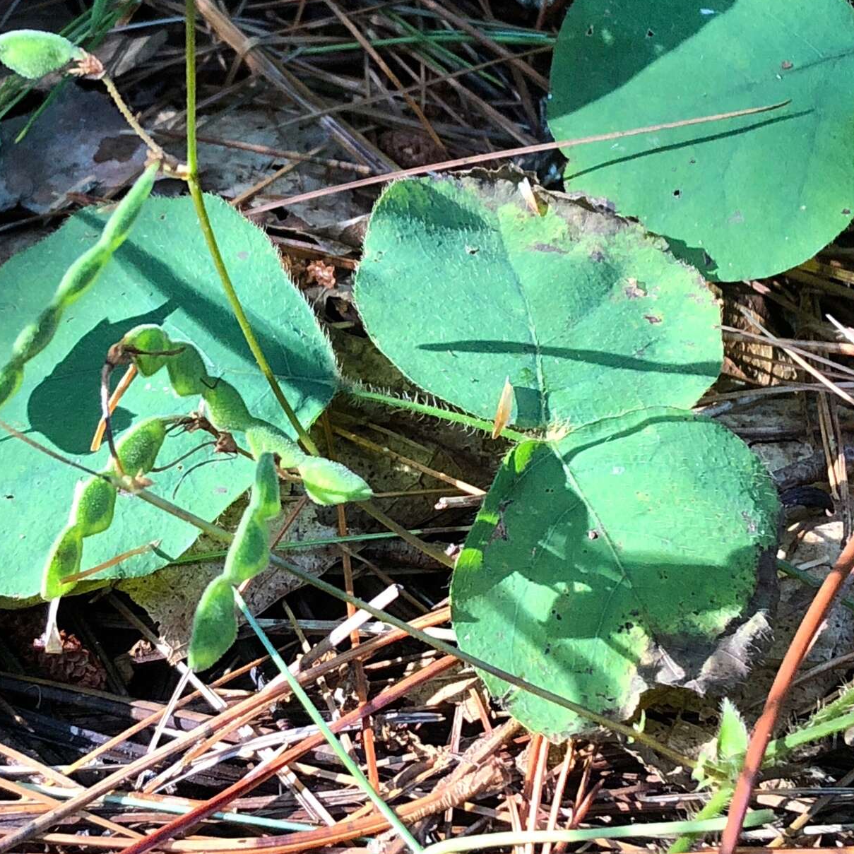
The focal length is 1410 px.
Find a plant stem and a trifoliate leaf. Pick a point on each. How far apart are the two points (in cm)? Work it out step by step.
Plant stem: at (192, 156), depth ~ 17.0 cm
Trifoliate leaf: at (533, 304), depth ~ 21.5 cm
Offset across the image ~ 5.2 cm
Depth offset = 21.5 - 17.0 = 4.5 cm
Distance = sqrt(offset across the image**2 + depth offset**2) = sqrt(5.2**2 + 4.5**2) = 6.9 cm
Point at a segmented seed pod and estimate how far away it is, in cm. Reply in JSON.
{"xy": [62, 299], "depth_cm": 15.9}
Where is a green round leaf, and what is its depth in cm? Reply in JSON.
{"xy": [24, 489], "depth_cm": 21.3}
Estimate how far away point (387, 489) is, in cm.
22.8
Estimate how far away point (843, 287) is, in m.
0.241
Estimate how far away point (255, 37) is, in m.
0.278
